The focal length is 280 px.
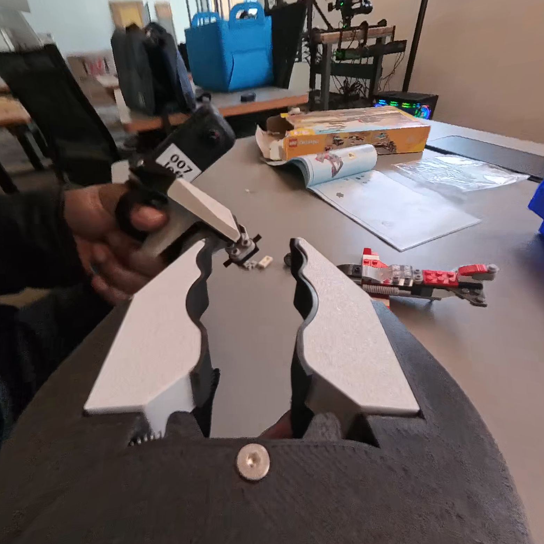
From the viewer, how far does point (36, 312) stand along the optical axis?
0.995 feet

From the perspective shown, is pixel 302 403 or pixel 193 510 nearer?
pixel 193 510

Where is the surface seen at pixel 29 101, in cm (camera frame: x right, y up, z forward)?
(-111.5, 78.3, 120.4)

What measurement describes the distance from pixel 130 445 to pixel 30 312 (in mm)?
353

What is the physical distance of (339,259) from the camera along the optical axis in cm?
31.2

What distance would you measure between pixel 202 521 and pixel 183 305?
0.06m

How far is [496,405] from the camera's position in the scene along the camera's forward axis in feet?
0.63

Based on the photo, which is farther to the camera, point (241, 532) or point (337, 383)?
point (337, 383)

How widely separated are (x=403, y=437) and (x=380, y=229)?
1.051 feet

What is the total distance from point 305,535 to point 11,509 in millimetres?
49

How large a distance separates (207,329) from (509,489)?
21.2 centimetres

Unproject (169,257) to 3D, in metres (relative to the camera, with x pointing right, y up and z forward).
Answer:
(-0.084, 0.012, 0.223)

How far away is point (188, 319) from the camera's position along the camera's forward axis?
0.08 meters

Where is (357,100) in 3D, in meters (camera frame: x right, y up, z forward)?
(0.815, 1.682, 2.801)

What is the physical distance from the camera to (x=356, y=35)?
2.41m

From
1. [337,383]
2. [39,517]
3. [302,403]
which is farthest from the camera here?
[302,403]

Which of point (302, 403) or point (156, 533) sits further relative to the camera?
point (302, 403)

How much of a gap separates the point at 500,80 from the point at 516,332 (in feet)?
9.88

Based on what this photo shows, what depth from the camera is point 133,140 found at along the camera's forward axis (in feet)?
4.12

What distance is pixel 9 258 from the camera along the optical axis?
22.8cm

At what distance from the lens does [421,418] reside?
0.07 m

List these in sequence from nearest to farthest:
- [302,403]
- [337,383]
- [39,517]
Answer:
[39,517] → [337,383] → [302,403]

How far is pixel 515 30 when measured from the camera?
2124 millimetres
